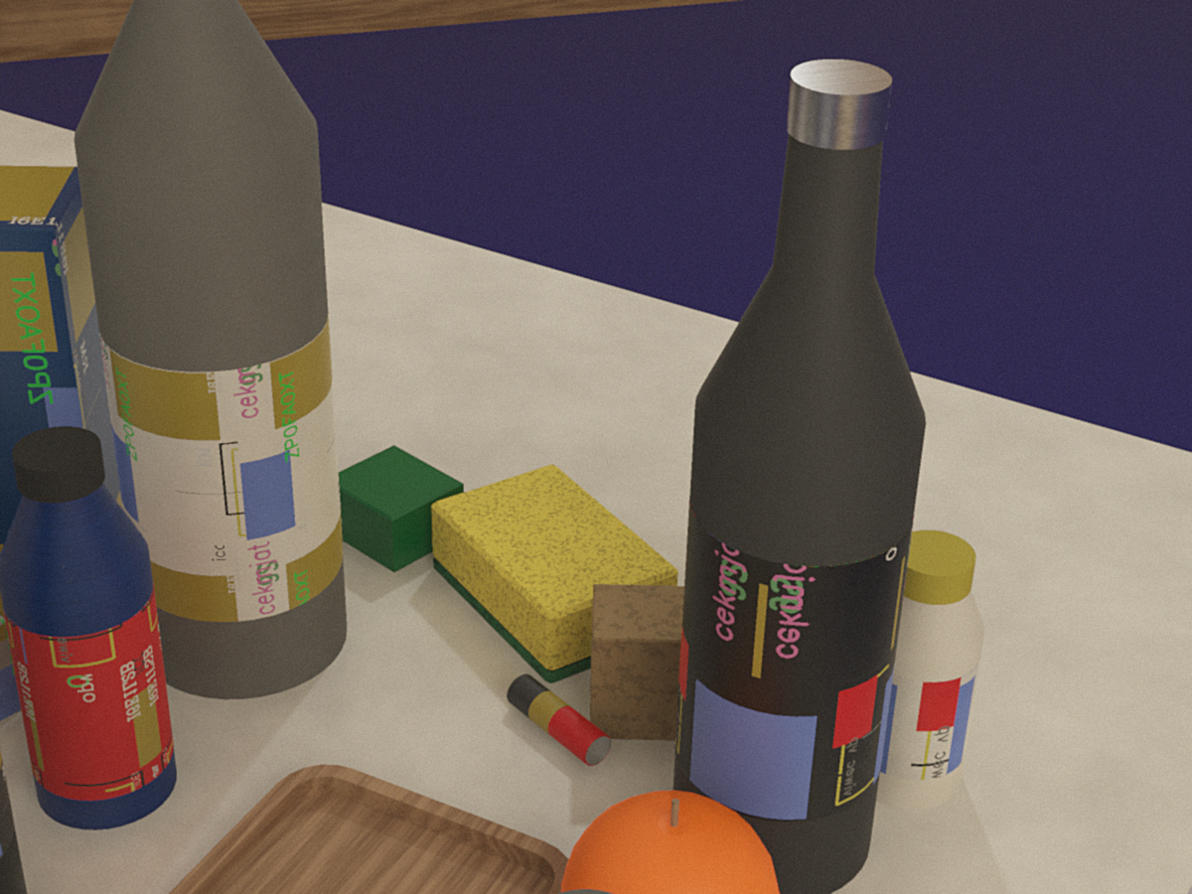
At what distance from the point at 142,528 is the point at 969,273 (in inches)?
79.79

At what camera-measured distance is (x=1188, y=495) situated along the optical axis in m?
0.922

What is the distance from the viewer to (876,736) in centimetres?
66.0

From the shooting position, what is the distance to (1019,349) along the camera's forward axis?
2.433m

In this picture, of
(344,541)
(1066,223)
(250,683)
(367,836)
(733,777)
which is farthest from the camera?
(1066,223)

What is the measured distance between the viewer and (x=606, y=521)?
0.826m

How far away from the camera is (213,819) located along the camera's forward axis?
2.332ft

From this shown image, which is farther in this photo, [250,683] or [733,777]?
[250,683]

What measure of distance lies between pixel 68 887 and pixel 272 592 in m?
0.139

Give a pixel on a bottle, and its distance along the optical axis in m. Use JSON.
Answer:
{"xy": [804, 511], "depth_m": 0.591}

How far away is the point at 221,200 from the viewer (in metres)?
0.658

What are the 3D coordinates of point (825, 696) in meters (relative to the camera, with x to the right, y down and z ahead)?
(0.078, 0.084, 0.631)

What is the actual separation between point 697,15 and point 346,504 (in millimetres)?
2842

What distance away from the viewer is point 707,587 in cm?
62.7

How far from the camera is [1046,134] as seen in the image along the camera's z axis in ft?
10.080

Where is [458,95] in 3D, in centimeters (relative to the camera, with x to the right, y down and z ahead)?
(-23.3, -59.6, 316.5)

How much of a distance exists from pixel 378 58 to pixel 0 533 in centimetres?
263.5
